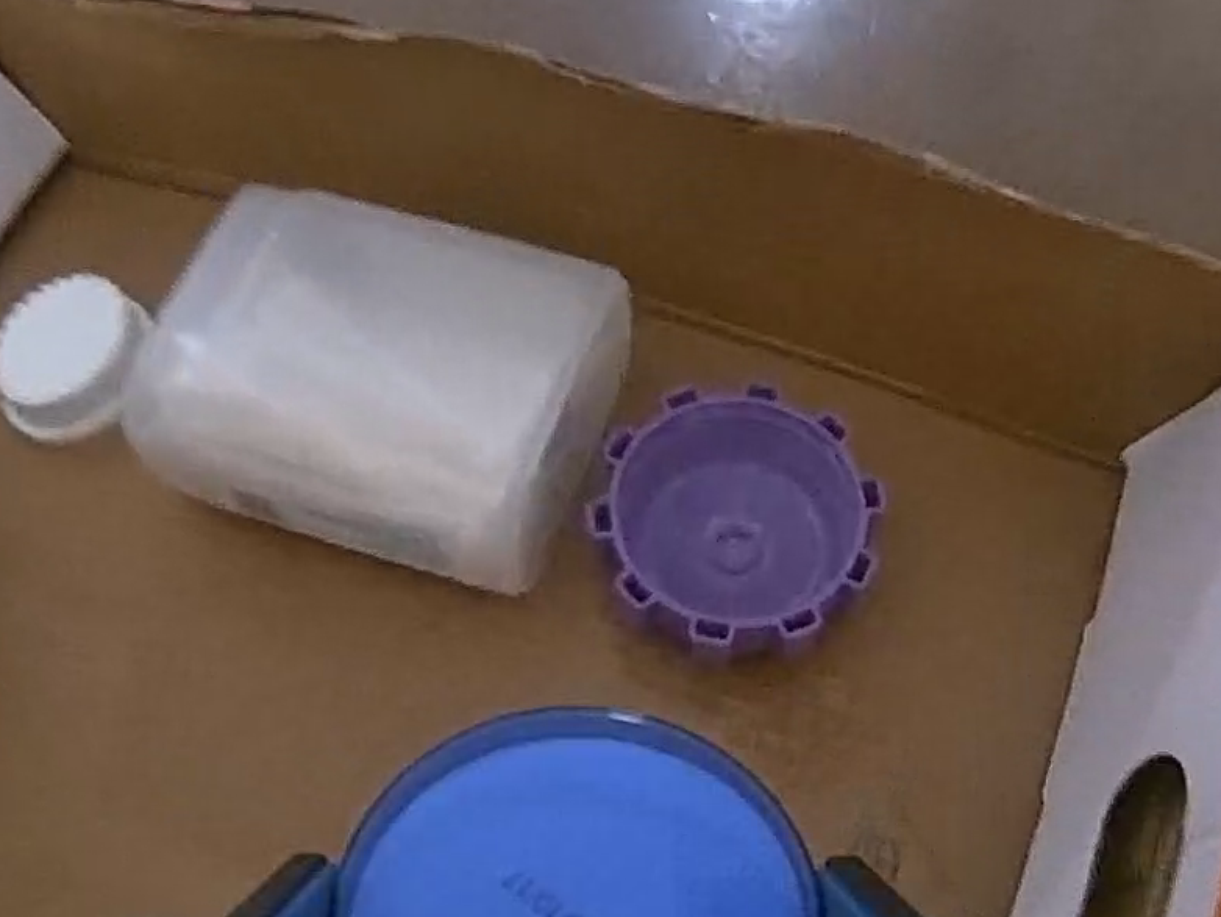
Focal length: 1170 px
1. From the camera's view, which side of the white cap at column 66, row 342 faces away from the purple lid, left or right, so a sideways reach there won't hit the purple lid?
left
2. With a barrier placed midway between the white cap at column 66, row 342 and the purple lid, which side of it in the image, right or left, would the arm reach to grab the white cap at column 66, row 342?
left
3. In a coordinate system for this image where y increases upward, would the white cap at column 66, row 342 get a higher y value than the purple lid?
yes
